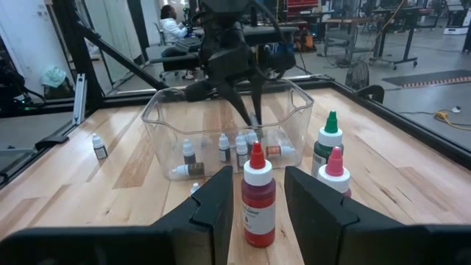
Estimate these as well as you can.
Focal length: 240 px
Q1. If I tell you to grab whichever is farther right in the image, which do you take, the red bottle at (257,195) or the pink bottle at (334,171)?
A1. The pink bottle.

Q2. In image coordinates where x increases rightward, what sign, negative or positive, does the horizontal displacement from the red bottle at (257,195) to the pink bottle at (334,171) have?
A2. Positive.

